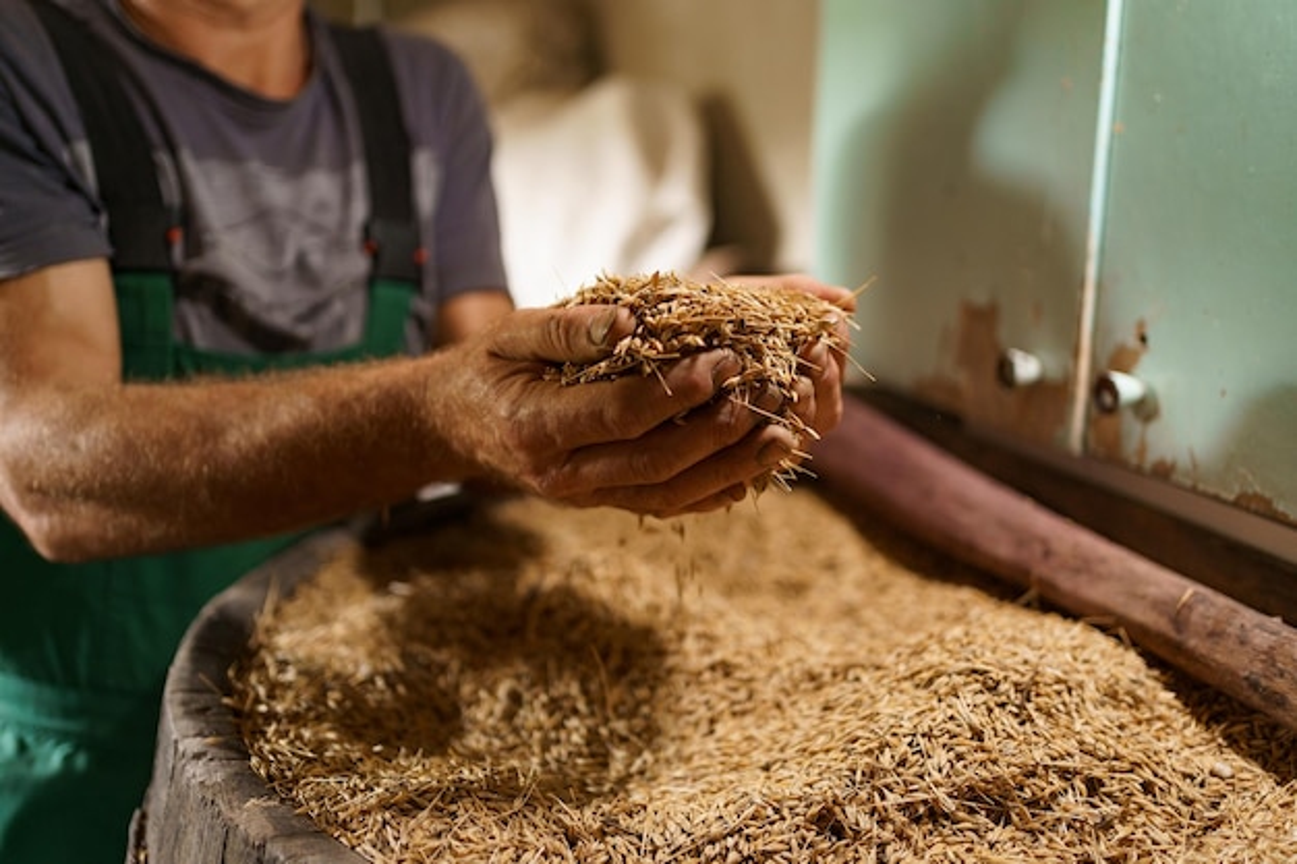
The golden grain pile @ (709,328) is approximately 135 millimetres in width.
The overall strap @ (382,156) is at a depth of 1233 millimetres.
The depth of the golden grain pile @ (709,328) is 848 millimetres.
